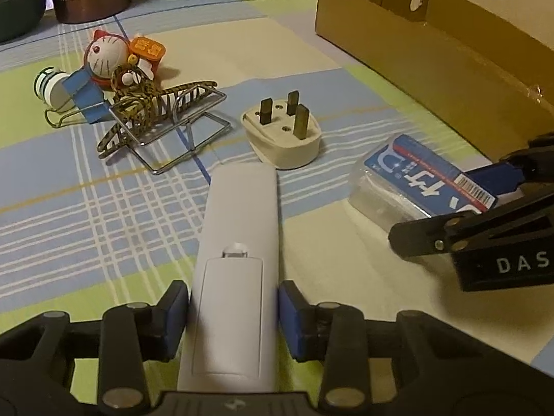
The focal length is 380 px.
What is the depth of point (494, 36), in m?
0.369
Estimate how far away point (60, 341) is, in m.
0.081
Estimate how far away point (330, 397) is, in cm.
6.1
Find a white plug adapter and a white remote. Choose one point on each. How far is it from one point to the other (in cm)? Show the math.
White plug adapter: pixel (283, 131), depth ≈ 23.8 cm
White remote: pixel (229, 343), depth ≈ 13.4 cm
Gap across the image ≈ 10.1 cm
Depth gap = 23.8 - 13.4 = 10.4 cm
Total distance = √(gap across the image² + depth gap²) = √(10.1² + 10.4²) = 14.5 cm
